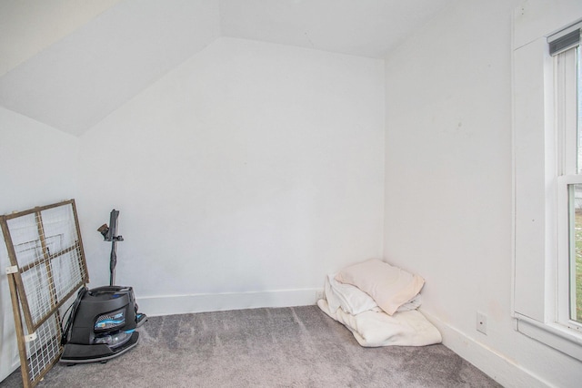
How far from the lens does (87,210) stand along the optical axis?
232 centimetres

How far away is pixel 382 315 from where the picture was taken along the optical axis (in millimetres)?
2150

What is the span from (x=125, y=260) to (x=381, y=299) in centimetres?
210

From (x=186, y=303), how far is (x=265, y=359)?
0.97 meters

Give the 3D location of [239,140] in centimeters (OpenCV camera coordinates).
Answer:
(-46, -48, 256)

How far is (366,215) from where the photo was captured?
2.81m

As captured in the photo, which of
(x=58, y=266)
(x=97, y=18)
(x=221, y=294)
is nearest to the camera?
(x=97, y=18)

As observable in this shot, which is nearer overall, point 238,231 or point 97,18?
point 97,18

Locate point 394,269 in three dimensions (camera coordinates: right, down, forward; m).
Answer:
(0.90, 0.66, 2.50)

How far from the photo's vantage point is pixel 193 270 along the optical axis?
2.49 m

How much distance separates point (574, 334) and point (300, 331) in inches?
61.7

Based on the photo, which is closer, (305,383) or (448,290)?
(305,383)

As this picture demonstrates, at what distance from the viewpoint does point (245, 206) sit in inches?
102

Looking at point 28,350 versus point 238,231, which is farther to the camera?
point 238,231

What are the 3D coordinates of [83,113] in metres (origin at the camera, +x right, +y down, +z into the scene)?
(-1.51, -0.59, 2.08)

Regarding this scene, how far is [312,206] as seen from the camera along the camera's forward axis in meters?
2.71

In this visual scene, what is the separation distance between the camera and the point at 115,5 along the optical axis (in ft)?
4.80

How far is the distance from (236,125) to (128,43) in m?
0.99

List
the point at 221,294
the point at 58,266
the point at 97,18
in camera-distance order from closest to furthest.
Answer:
the point at 97,18, the point at 58,266, the point at 221,294

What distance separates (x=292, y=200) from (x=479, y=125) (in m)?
1.55

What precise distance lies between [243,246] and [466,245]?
174 cm

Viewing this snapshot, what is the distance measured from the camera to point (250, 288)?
102 inches

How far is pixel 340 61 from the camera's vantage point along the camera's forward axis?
2.74 m
